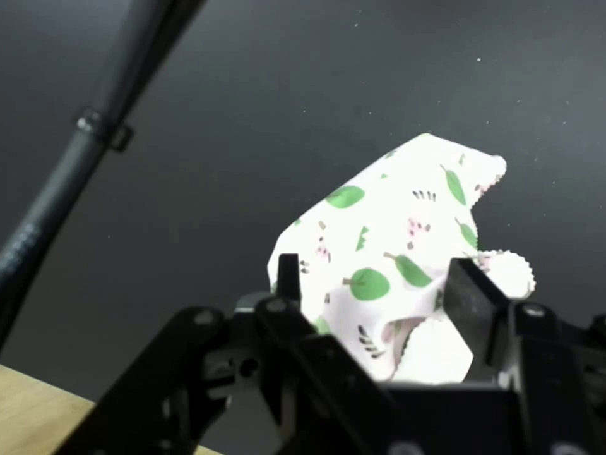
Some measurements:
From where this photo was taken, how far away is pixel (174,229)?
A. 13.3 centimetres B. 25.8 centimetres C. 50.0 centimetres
C. 50.0 centimetres
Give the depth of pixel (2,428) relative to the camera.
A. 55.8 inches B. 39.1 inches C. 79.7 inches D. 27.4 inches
A. 55.8 inches
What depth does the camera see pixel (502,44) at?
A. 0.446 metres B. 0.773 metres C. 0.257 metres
A. 0.446 metres
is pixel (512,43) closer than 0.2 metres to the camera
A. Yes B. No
B. No
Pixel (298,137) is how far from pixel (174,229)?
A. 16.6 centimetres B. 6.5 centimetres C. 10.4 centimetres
A. 16.6 centimetres
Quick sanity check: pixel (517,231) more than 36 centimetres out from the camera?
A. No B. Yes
B. Yes
